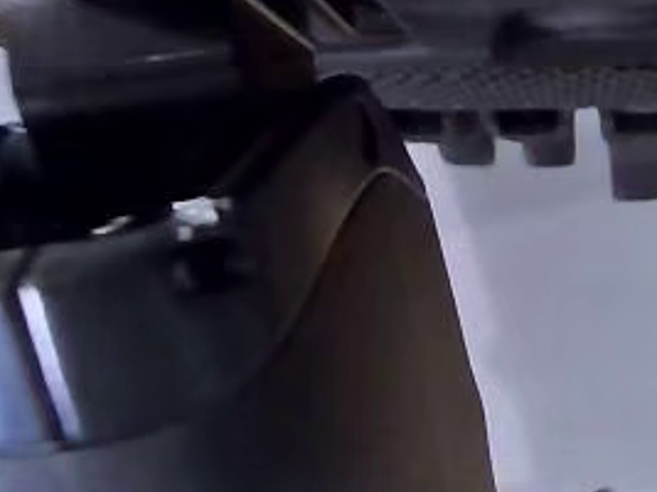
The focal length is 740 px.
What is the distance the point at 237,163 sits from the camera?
60 mm

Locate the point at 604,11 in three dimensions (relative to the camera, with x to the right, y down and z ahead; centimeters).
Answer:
(2.3, -2.0, 6.1)

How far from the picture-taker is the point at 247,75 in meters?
0.064

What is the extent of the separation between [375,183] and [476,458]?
0.031 m

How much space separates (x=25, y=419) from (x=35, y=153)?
0.025m

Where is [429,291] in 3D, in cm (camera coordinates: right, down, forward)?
(1.0, 0.5, 7.3)

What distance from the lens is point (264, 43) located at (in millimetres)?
66

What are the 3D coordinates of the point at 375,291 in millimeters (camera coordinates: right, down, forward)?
(4, 4, 64)

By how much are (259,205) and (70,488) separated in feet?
0.068

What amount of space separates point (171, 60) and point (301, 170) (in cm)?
1.5

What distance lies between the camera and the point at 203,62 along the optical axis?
0.063m

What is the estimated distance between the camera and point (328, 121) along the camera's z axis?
6.2 cm

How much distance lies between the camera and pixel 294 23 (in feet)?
0.230

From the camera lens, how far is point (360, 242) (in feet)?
0.208

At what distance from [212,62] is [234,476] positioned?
3.2 cm

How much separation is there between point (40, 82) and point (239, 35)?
16 millimetres

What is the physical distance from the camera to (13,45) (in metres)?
0.069

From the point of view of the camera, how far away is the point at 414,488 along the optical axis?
6.5 centimetres
